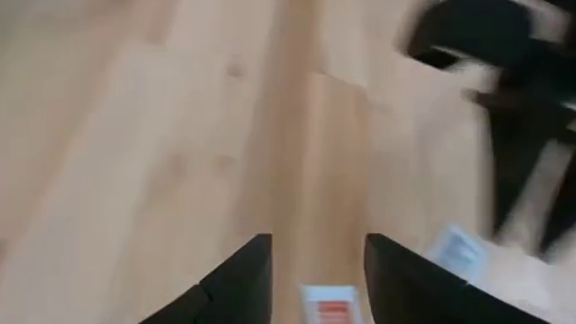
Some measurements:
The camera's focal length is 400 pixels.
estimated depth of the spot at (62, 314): 6.4 inches
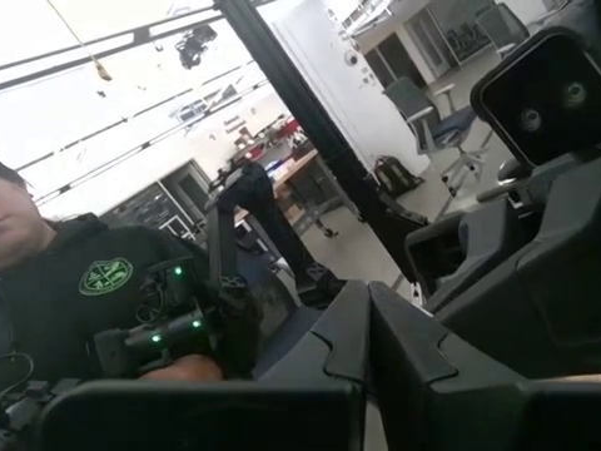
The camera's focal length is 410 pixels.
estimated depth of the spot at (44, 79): 134.6 inches
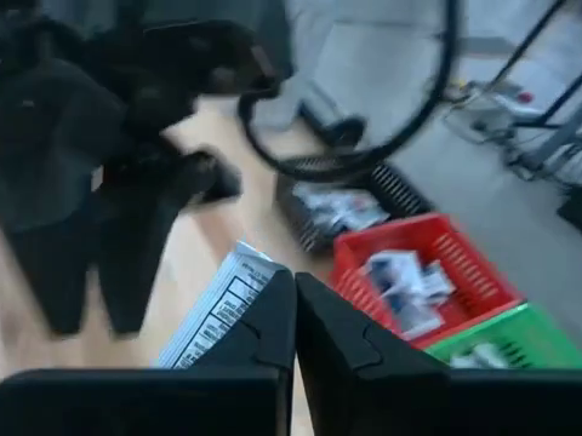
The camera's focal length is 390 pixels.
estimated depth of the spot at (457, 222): 84.1 inches
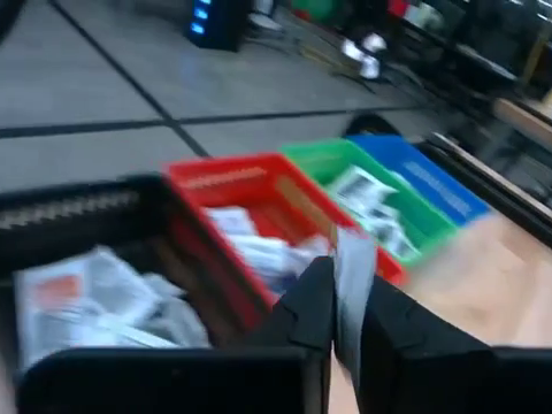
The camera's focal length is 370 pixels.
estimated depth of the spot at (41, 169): 60.6 inches
